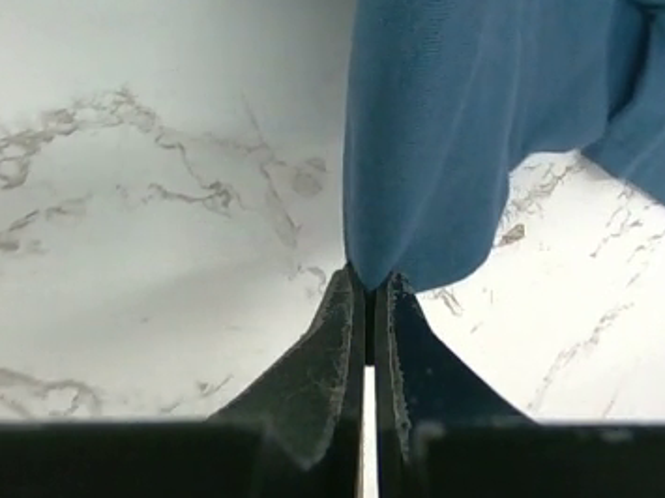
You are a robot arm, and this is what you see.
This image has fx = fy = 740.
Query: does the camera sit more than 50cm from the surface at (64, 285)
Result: no
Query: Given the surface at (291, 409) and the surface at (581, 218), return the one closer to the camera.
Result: the surface at (291, 409)
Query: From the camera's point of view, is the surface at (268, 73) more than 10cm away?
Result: yes
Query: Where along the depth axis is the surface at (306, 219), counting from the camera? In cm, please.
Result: roughly 23cm
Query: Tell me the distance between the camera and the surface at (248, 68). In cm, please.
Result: roughly 20cm
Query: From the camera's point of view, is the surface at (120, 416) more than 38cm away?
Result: no
